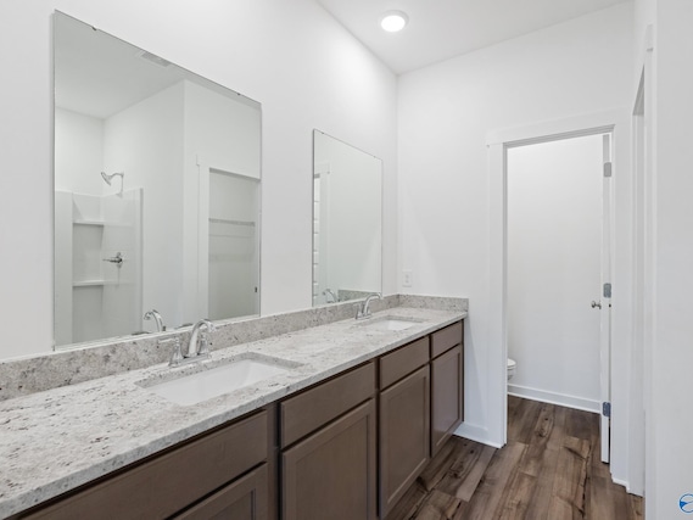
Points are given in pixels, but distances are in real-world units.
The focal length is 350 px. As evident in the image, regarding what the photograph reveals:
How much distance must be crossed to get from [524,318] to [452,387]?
130 cm

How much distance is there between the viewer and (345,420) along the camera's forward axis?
1379 mm

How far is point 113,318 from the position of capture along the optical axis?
4.19ft

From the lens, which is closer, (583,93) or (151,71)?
(151,71)

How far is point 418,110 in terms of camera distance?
2.78 metres

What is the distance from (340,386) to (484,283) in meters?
1.51

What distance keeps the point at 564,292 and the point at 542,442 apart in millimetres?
1256

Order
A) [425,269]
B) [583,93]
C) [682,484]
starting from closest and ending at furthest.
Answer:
1. [682,484]
2. [583,93]
3. [425,269]

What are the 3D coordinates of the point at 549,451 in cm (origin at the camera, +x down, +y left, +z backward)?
(126, -134, -226)

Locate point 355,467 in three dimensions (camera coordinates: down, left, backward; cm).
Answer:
(83, -4, -142)

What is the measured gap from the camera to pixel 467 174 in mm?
2526

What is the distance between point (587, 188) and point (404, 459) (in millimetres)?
2584

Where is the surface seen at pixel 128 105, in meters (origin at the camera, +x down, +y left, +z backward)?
(-0.57, 0.79, -1.33)

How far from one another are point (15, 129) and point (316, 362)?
1172 millimetres

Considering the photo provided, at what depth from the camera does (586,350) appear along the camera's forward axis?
9.31 feet

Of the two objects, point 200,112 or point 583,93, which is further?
point 583,93

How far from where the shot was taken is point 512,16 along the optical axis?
2139 mm

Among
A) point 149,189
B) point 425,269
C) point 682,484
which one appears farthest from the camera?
point 425,269

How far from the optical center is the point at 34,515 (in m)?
0.65

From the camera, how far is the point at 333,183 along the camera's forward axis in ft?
7.29

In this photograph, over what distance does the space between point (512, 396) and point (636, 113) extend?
2484 millimetres

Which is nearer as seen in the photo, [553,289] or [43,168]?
[43,168]

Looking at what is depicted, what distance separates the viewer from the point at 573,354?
2903 mm
